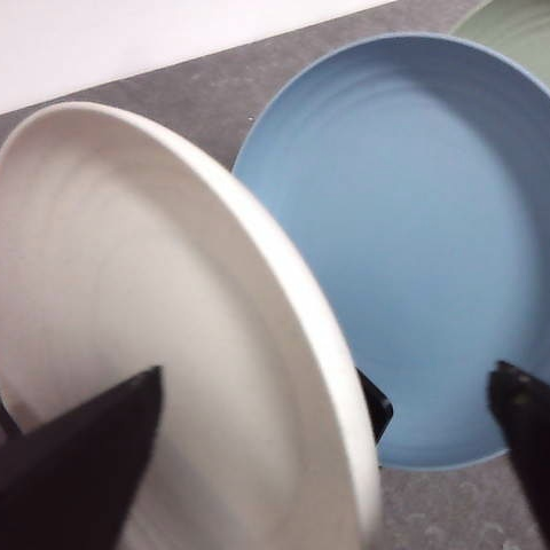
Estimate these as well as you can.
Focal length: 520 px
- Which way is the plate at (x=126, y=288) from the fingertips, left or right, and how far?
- Roughly 7.4 cm to the left.
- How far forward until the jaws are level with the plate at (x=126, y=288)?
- That'd be 6.3 cm.
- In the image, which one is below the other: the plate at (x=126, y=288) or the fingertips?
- The fingertips appear below the plate at (x=126, y=288) in the image.
